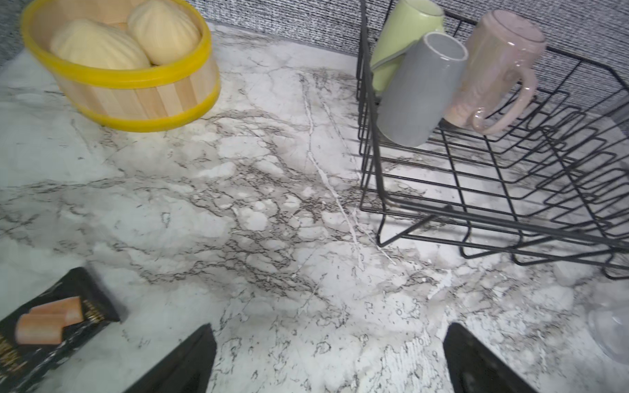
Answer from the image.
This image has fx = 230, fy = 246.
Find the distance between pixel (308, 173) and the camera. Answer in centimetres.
Depth: 28.4cm.

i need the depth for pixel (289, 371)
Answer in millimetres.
Approximately 185mm.

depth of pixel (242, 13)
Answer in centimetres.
42.7cm.

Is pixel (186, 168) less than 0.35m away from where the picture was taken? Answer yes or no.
Yes

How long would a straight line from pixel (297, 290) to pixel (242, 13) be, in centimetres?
45.3cm

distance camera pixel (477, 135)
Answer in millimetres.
I'd say 385mm.

